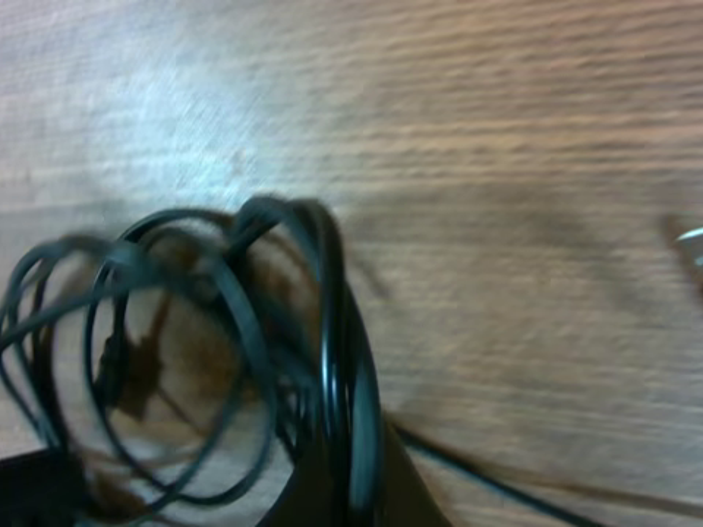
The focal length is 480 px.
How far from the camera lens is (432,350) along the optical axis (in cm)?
13.6

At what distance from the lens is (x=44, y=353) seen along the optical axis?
0.184m

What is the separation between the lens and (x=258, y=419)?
157mm

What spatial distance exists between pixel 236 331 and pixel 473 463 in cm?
8.2

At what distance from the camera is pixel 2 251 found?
185mm

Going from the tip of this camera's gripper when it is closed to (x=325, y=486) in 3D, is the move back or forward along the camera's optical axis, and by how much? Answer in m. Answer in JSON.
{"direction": "back", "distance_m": 0.031}

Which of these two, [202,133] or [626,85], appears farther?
[202,133]

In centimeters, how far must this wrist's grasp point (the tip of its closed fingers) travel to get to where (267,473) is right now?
7.9

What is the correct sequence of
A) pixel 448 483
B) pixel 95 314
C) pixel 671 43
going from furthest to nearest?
pixel 95 314 → pixel 448 483 → pixel 671 43

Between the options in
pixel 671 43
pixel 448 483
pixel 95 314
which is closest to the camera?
pixel 671 43

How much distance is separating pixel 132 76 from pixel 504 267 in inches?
5.18

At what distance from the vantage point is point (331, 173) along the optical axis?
138 millimetres

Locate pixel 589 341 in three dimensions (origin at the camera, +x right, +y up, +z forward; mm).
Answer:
(62, -20, 122)

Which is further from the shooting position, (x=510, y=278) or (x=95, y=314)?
(x=95, y=314)

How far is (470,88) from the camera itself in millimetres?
123

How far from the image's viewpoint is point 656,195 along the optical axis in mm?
113

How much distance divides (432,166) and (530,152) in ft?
0.083

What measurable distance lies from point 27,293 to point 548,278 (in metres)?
0.186

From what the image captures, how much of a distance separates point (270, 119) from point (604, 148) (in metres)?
0.092

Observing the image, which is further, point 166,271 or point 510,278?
point 166,271

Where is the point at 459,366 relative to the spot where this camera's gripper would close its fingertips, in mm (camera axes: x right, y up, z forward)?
(29, 5, 39)

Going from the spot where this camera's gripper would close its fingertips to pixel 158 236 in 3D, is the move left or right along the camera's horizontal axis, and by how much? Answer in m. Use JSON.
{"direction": "left", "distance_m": 0.066}

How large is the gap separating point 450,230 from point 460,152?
0.82 inches

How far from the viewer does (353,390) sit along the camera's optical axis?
86 mm

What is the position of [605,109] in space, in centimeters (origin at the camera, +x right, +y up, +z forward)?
(6.2, 3.8, 11.4)

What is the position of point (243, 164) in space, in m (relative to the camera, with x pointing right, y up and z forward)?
(-0.033, 0.030, 0.147)

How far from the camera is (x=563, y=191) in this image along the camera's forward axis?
4.70 inches
